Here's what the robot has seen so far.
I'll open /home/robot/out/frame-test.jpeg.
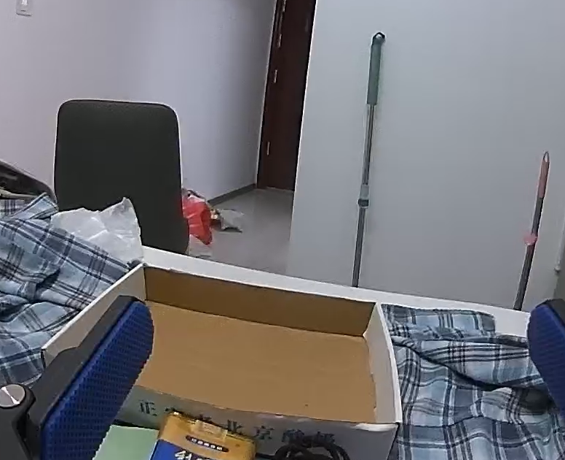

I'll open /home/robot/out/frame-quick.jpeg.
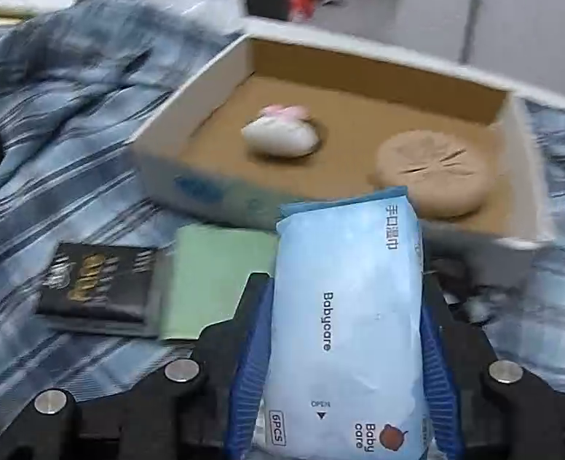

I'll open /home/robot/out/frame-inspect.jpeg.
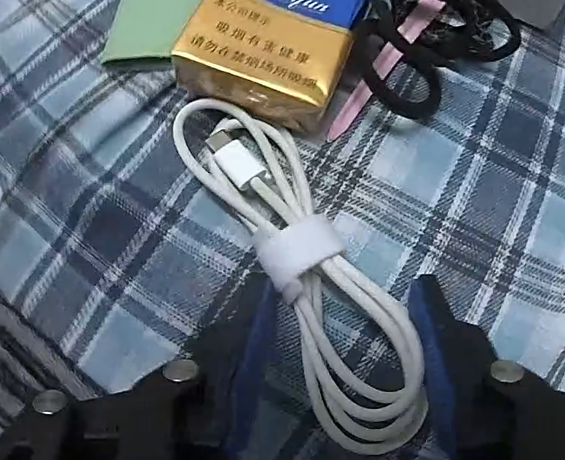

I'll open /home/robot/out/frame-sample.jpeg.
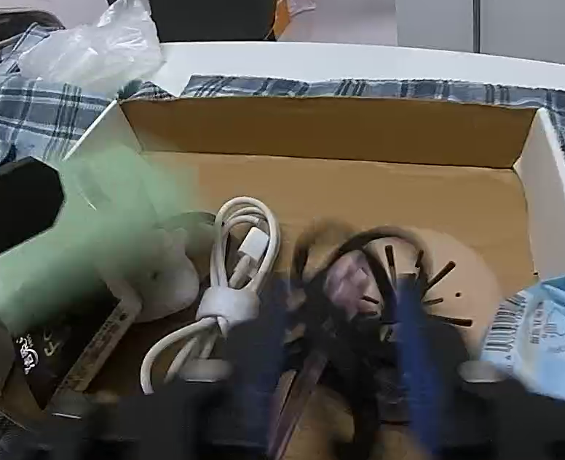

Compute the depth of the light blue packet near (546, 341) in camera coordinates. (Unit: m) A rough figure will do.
0.1 metres

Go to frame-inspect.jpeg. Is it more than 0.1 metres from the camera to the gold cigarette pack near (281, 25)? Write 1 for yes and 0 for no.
1

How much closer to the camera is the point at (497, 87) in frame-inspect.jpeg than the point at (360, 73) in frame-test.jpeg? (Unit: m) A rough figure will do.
1.2 metres

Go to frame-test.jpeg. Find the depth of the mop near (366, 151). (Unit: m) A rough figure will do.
1.4 metres

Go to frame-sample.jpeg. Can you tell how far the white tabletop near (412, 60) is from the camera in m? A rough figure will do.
0.3 metres

